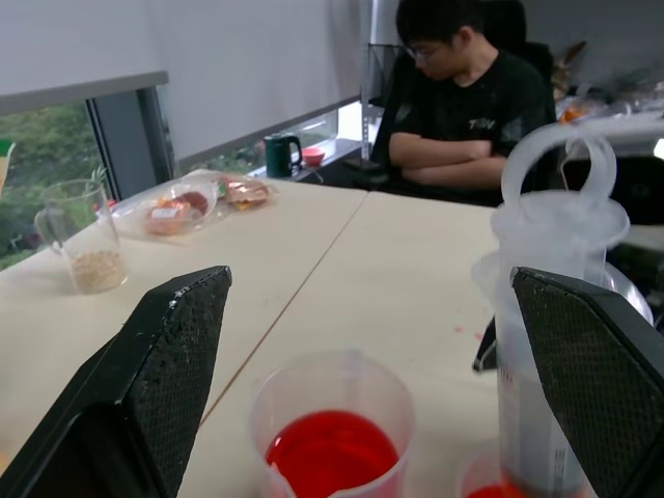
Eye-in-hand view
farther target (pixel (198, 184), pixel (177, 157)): pixel (177, 157)
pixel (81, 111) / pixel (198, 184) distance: 57.5 centimeters
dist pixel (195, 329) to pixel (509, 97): 120.2 centimeters
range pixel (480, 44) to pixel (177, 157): 85.6 centimeters
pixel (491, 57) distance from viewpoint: 111.2 centimeters
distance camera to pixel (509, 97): 108.6 centimeters
